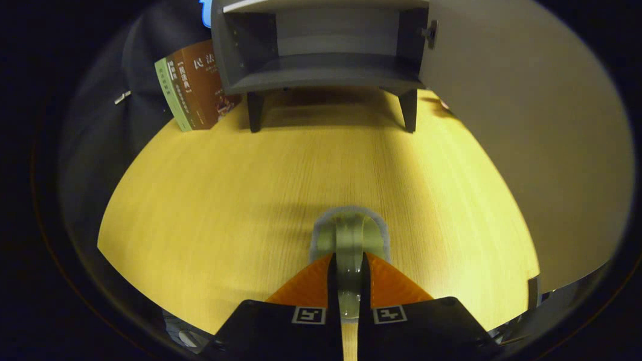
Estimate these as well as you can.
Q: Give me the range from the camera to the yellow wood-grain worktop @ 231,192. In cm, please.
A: 32.0 cm
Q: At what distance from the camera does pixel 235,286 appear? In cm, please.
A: 21.7 cm
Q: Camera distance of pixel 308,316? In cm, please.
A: 6.4 cm
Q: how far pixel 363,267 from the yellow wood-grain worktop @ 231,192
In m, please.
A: 0.275 m
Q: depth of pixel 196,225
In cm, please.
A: 28.2 cm
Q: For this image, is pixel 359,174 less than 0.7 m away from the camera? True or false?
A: True
